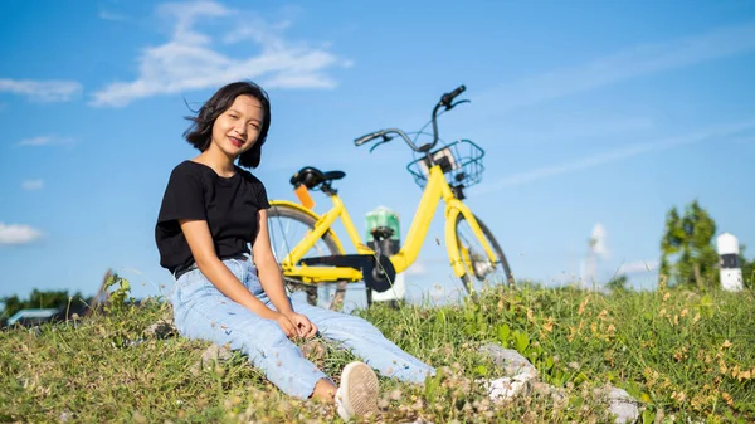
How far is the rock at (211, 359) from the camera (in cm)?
340.6
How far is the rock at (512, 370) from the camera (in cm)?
366.2
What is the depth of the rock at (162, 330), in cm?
408.2
